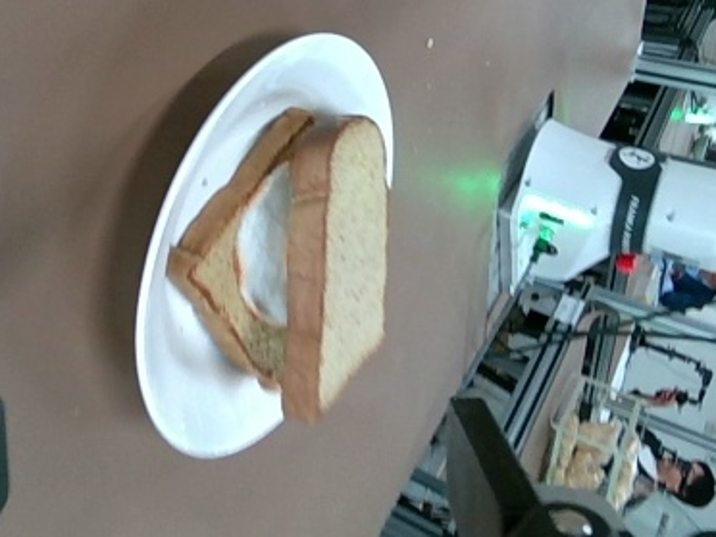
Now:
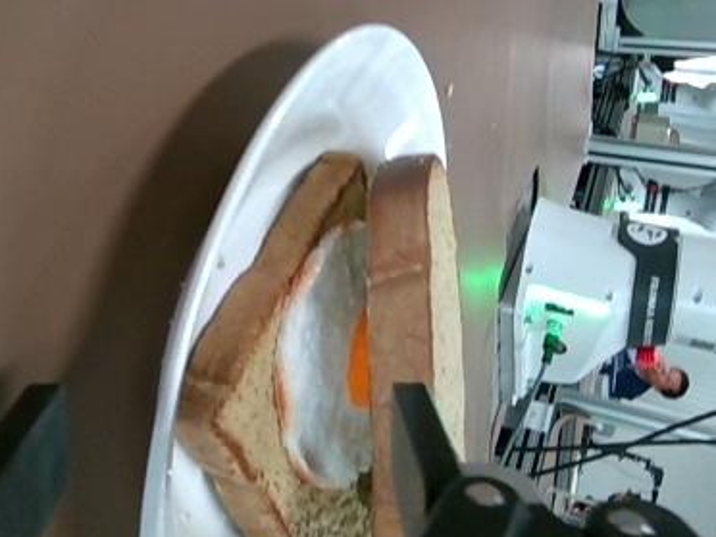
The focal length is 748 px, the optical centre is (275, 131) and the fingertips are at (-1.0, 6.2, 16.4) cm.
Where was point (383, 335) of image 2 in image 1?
[297, 234]
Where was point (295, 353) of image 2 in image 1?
[248, 240]
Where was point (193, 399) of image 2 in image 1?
[178, 262]
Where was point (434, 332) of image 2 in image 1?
[330, 234]
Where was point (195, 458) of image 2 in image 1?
[182, 295]
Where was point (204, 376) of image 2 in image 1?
[187, 249]
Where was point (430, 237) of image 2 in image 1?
[332, 176]
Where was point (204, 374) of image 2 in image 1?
[187, 248]
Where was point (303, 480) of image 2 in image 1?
[254, 317]
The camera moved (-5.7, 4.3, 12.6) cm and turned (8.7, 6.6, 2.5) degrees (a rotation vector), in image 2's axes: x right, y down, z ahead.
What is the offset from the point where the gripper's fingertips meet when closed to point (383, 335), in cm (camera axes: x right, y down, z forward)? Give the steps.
In image 1: (297, 234)
Lens distortion: small
With the camera's turn undone = (297, 234) rotated by (-8.7, -6.6, -2.5) degrees = (217, 355)
Parallax in x = 217 - 383 = -166 px
Pixels from centre = 217 - 275 = -58 px
Depth = (focal length × move right - pixels from centre × move ahead) / parallax = (748 × (-5.7) - (-58) × 12.6) / (-166) = (-4263.6 - (-730.8)) / (-166) = -3532.8 / (-166) = 21.3 cm
Right of the camera = (x - centre x) × depth / focal length = (383 - 275) × 21.3 / 748 = 3.1 cm
Down from the camera = (y - centre y) × depth / focal length = (335 - 131) × 21.3 / 748 = 5.8 cm
From the fingertips = (right, down, depth) - fingertips = (3.1, 5.8, 21.3) - (-1.0, 6.2, 16.4) = (4.1, -0.4, 4.9) cm
Is that point where the fingertips would close? no
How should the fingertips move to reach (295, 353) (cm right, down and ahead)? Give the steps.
In image 1: (248, 240)
Lens distortion: small
With the camera's turn undone = (248, 240) rotated by (-8.7, -6.6, -2.5) degrees = (166, 365)
Parallax in x = 166 - 295 = -129 px
Pixels from centre = 166 - 275 = -109 px
Depth = (focal length × move right - pixels from centre × move ahead) / parallax = (748 × (-5.7) - (-109) × 12.6) / (-129) = (-4263.6 - (-1373.4)) / (-129) = -2890.2 / (-129) = 22.4 cm
Right of the camera = (x - centre x) × depth / focal length = (295 - 275) × 22.4 / 748 = 0.6 cm
Down from the camera = (y - centre y) × depth / focal length = (353 - 131) × 22.4 / 748 = 6.6 cm
From the fingertips = (right, down, depth) - fingertips = (0.6, 6.6, 22.4) - (-1.0, 6.2, 16.4) = (1.6, 0.4, 6.0) cm
Is that point where the fingertips would close? no
